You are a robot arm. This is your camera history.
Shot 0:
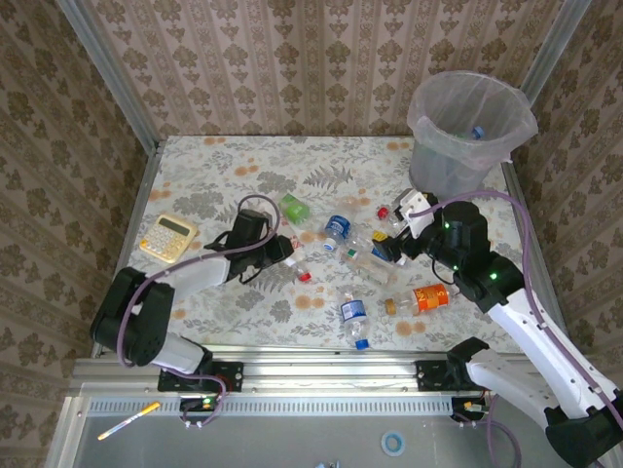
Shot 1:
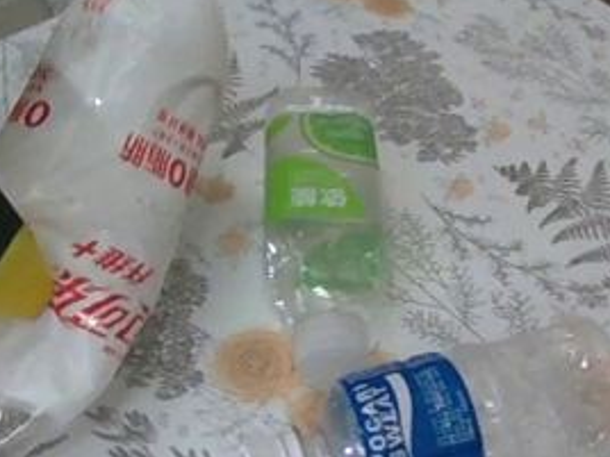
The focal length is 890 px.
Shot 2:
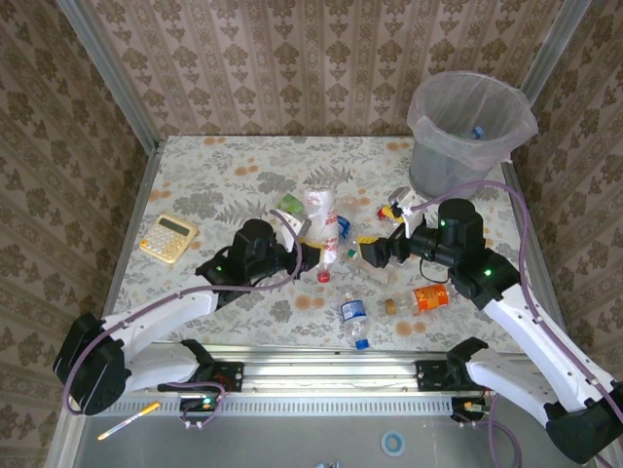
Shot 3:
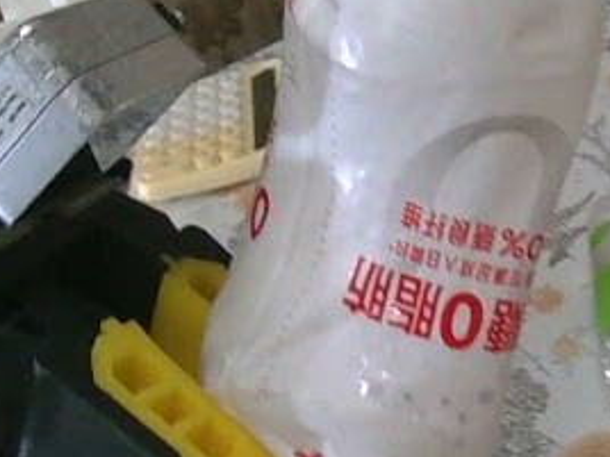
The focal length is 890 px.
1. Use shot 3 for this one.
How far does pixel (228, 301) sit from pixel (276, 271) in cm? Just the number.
2.1
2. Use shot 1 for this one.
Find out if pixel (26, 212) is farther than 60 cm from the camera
No
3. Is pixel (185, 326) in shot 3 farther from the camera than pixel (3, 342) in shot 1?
No
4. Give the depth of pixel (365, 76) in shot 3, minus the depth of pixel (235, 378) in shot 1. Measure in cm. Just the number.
-25.6
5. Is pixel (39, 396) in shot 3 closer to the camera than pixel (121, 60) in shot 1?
Yes
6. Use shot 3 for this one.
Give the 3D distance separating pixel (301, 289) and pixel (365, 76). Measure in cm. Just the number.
5.1
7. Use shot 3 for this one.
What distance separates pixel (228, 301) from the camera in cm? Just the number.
21.6
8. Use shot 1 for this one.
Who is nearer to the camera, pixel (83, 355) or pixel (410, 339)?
pixel (83, 355)
